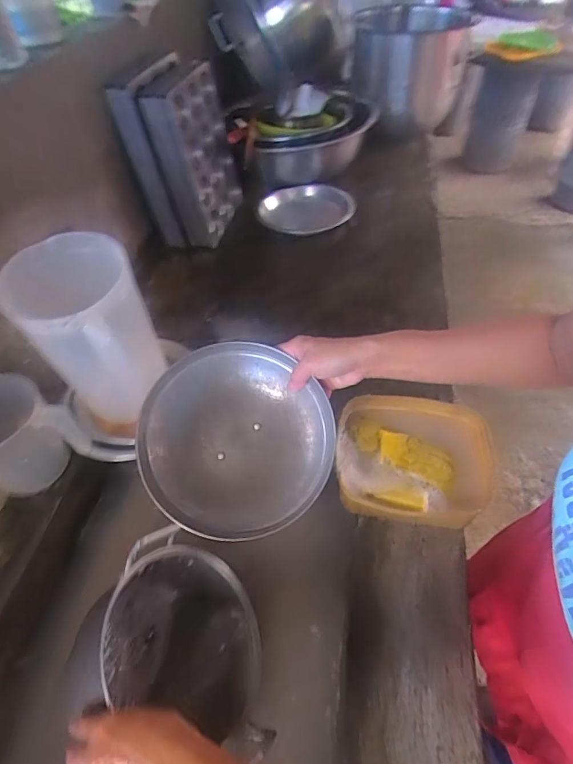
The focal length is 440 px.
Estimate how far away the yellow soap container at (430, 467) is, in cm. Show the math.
Endpoints: (335, 462), (493, 462)
True span ≈ 21.9 cm
Span in the image = 493 − 335 = 158 px
Depth = focal length × true span / span in the image = 440 × 21.9 / 158 = 61.0 cm
